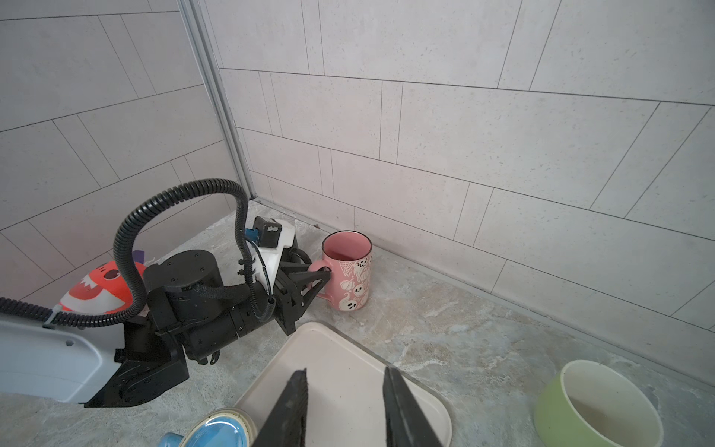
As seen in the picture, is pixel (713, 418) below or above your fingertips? below
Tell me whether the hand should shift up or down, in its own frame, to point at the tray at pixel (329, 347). down
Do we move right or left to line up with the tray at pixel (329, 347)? left
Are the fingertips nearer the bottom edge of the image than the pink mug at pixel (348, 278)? yes
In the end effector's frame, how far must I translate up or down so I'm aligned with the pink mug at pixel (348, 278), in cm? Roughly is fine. 16 down
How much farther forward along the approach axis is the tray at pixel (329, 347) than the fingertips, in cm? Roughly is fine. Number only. 25
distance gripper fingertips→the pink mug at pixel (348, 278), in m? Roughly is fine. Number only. 0.32
